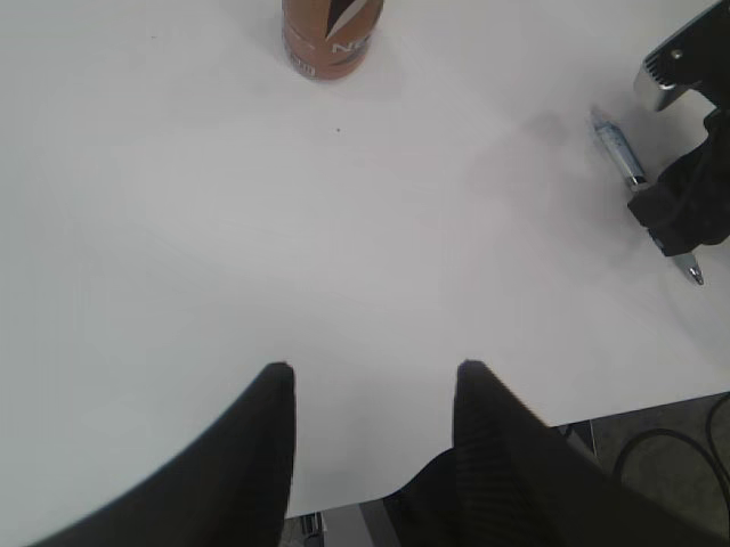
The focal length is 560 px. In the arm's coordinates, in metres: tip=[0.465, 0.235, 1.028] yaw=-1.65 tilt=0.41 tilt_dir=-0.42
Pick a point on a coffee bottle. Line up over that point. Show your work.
Coffee bottle: at (332, 38)
Where the gripper would land: (313, 309)
Offset right in the image ≈ 0.006 m
Offset up in the image ≈ 0.154 m
Image right, in the arm's axes = (cos(yaw), sin(yaw)) = (cos(-1.65), sin(-1.65)) = (-0.079, -0.997)
Image up, in the arm's axes = (-sin(yaw), cos(yaw)) = (0.997, -0.079)
Move = offset right × image right + offset up × image up = 0.006 × (-0.079, -0.997) + 0.154 × (0.997, -0.079) = (0.153, -0.018) m
Target = tip + move = (0.465, 0.235) + (0.153, -0.018) = (0.618, 0.217) m
Distance to move = √(0.153² + (-0.018)²) = 0.154 m
Already lined up (within 0.02 m)? 0.154 ≥ 0.02, so no
